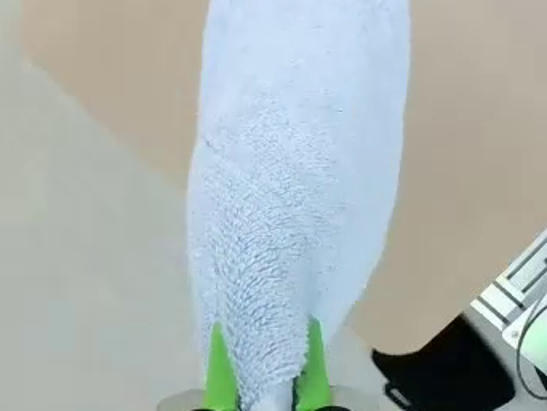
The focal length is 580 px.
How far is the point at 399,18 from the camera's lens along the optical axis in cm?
19.0

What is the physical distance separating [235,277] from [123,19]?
0.497 metres

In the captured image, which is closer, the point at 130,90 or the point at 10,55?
the point at 130,90

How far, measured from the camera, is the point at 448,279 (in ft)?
1.895

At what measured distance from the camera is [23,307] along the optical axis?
1909 mm

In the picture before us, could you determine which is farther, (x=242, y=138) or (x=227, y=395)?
(x=242, y=138)

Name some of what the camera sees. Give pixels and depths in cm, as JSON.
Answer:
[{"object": "light blue towel", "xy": [299, 183], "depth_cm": 15.7}]

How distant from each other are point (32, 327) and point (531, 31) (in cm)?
191.3

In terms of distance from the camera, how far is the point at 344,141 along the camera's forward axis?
0.546 ft

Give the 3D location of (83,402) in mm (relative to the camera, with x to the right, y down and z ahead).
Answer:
(-699, 732, 1989)

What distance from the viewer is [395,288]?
59.5cm

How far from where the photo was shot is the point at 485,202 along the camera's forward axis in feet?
1.778

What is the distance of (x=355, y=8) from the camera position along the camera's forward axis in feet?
0.590

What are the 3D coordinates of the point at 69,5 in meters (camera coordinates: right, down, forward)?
(-0.220, -0.218, 0.577)

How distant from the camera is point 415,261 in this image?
1.902 feet

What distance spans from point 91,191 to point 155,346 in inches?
21.11

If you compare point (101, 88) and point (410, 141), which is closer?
point (410, 141)

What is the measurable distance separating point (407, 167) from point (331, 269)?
0.413 m
